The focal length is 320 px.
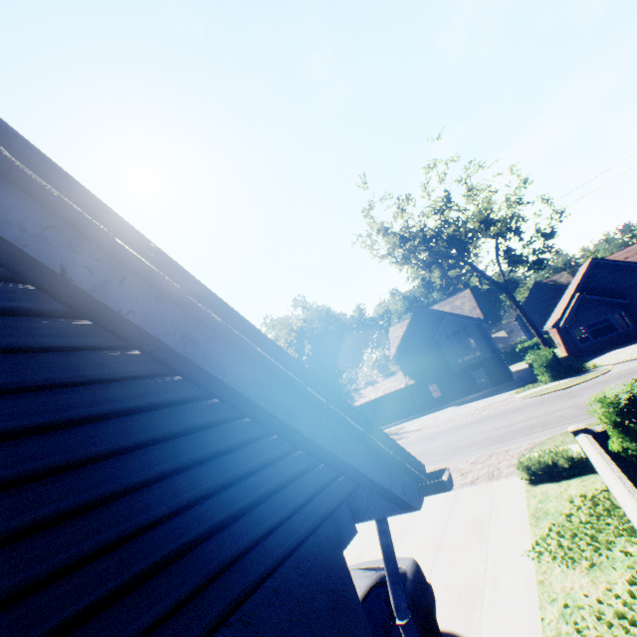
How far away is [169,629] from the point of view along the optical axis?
47.2 inches

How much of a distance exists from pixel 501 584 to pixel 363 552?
443cm

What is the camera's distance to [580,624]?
4.68 m

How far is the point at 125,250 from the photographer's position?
123 cm

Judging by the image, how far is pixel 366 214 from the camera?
26734mm

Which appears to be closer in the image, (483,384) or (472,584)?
(472,584)

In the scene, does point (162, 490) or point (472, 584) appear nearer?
point (162, 490)

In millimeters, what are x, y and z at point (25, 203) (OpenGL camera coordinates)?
(-1002, 393, -1089)

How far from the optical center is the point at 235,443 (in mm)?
1825

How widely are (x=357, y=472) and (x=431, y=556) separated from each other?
8.06 meters

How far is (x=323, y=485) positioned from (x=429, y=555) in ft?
25.8

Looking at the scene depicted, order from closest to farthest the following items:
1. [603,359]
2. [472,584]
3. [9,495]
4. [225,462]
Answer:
[9,495], [225,462], [472,584], [603,359]

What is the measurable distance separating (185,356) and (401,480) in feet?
6.09

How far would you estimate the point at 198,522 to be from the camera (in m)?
1.46

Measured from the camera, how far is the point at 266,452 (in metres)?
1.98

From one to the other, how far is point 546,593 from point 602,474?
2.91 metres

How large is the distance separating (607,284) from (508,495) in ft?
98.3

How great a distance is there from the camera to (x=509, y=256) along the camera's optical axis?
87.9ft

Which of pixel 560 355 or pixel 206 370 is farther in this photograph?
pixel 560 355

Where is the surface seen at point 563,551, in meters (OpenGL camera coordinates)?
(4.79, -4.56, -6.22)

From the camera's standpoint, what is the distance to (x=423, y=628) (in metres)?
4.90

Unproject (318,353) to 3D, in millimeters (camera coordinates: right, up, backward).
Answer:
(107, -7620, -68688)

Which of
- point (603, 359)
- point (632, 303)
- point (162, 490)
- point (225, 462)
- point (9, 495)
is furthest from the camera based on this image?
point (632, 303)
